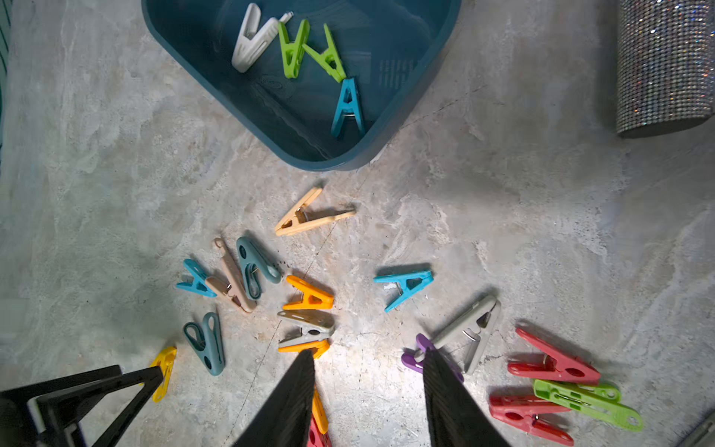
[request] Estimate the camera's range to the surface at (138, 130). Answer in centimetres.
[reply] 28 cm
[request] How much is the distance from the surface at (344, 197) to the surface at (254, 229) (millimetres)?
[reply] 97 mm
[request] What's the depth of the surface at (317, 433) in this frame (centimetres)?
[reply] 22 cm
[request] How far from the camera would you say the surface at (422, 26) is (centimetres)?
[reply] 21 cm
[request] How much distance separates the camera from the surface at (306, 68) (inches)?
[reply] 9 in
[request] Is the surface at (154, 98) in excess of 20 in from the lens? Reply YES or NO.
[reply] NO
